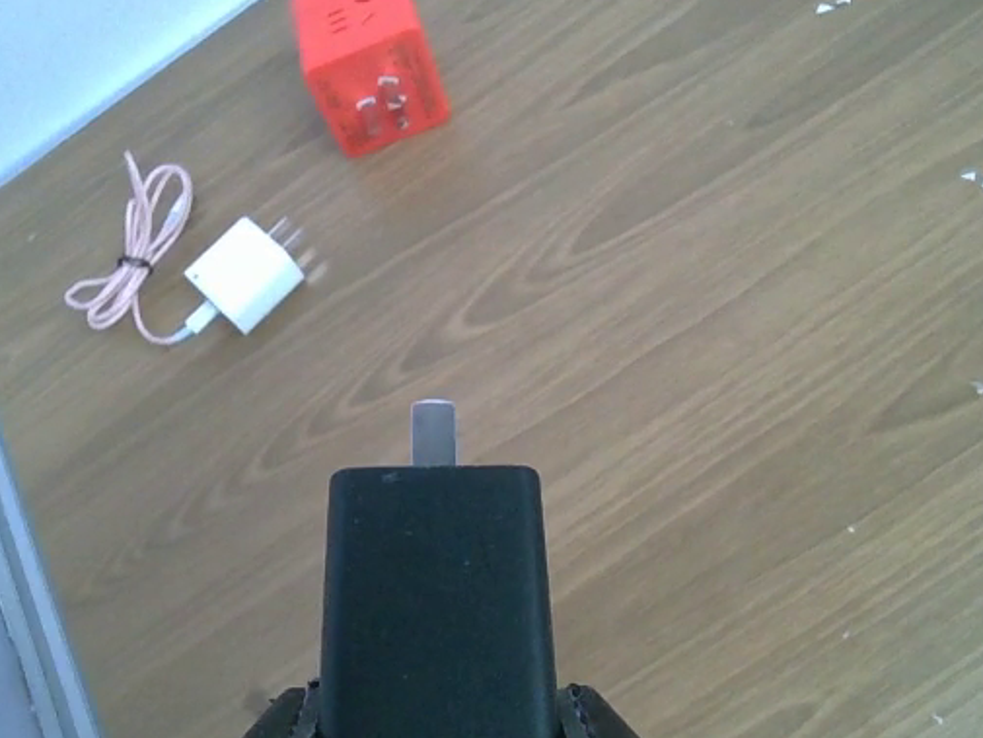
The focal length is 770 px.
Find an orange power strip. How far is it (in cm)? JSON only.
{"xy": [368, 69], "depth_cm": 35.8}
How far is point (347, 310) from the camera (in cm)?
37.2
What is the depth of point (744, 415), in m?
0.301
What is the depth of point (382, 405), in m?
0.348
